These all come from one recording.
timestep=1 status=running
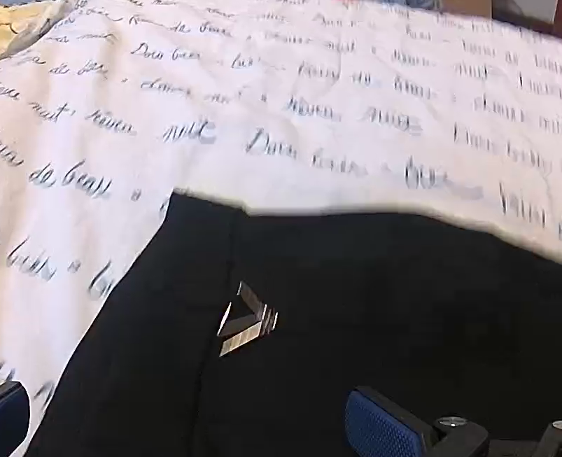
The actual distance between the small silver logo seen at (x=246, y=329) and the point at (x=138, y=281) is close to 2.5 in.
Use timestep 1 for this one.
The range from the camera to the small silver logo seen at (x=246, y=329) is 9.2 in.
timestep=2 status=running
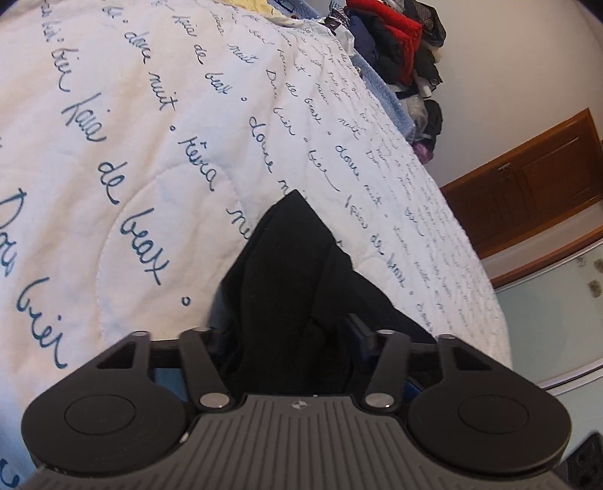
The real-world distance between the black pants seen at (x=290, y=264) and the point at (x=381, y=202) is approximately 8.8 in.
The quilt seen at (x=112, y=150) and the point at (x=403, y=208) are 14.8 in apart.
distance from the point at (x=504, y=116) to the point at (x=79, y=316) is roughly 103.3 in
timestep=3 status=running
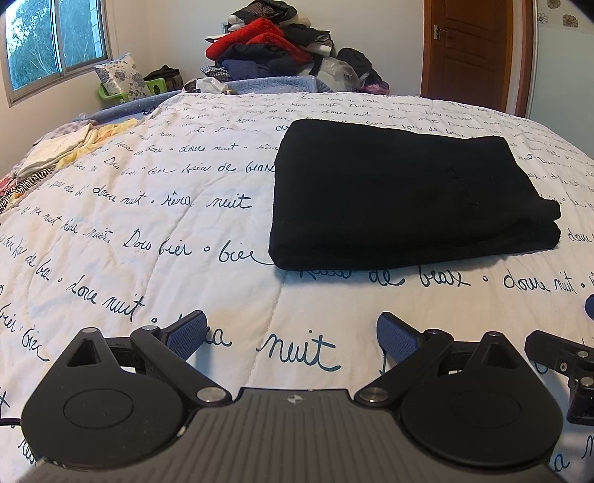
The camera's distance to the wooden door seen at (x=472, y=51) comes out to 58.9 in.
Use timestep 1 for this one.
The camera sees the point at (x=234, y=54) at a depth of 17.9 in.
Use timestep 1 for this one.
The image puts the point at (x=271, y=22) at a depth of 20.5 in.
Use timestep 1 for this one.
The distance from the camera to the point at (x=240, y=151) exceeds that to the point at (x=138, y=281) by 3.2 in.
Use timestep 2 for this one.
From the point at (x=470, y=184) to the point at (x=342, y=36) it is 76.8 in.
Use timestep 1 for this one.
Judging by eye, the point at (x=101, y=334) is 9.0 in from the camera.
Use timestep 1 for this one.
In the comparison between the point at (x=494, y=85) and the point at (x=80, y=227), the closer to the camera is the point at (x=80, y=227).
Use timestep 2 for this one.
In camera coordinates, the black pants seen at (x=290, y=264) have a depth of 6.6 in.
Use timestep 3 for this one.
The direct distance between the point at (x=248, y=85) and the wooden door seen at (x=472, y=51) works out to 81.3 in.
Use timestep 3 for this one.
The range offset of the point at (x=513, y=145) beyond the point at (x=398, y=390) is 11.3 in.
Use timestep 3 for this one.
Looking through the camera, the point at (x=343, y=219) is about 6.5 in away.
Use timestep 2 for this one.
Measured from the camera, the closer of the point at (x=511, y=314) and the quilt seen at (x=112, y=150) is the quilt seen at (x=112, y=150).
